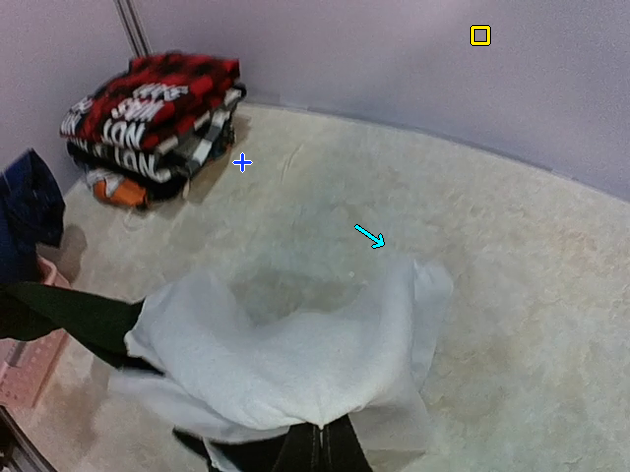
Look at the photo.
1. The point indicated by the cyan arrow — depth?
Its depth is about 42.3cm.
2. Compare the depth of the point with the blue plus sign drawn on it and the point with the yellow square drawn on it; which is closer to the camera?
Looks like the point with the yellow square drawn on it.
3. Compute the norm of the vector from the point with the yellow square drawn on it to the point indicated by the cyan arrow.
About 33.9cm, straight-line.
